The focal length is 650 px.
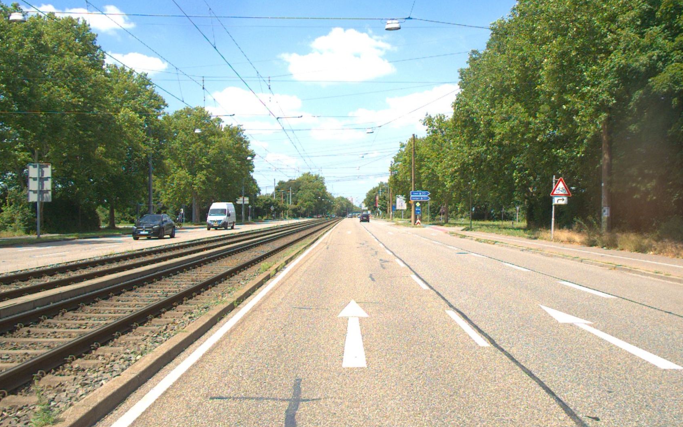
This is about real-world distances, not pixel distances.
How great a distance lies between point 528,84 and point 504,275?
2433 centimetres

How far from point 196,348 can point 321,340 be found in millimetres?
1501

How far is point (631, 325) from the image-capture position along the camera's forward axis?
31.0 feet

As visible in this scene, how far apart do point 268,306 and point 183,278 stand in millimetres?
5796

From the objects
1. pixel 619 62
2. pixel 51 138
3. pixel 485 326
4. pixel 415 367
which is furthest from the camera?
pixel 51 138

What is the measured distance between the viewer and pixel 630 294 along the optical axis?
42.7 feet

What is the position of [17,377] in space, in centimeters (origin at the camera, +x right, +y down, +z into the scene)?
(-281, 135, 578)

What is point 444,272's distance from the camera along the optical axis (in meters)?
17.7

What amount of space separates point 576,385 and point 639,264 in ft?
50.6

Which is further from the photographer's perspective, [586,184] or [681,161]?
[586,184]

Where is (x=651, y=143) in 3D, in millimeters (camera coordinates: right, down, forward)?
(11347, -2458, 23509)

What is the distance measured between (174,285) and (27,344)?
21.3ft

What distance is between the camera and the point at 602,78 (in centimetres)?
2383

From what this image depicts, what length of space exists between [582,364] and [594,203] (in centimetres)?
3585

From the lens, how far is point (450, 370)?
6549 millimetres

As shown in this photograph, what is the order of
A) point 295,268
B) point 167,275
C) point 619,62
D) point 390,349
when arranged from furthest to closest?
point 619,62 → point 295,268 → point 167,275 → point 390,349

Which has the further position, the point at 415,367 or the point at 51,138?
the point at 51,138

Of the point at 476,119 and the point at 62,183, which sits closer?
the point at 476,119

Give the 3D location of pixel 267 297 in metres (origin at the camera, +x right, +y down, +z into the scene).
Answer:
(-1.36, 1.48, 12.12)

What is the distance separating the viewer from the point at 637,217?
32.0 m

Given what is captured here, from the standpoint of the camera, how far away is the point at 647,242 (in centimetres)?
2637

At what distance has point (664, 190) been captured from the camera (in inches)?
1140

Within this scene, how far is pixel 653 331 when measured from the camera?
882 centimetres
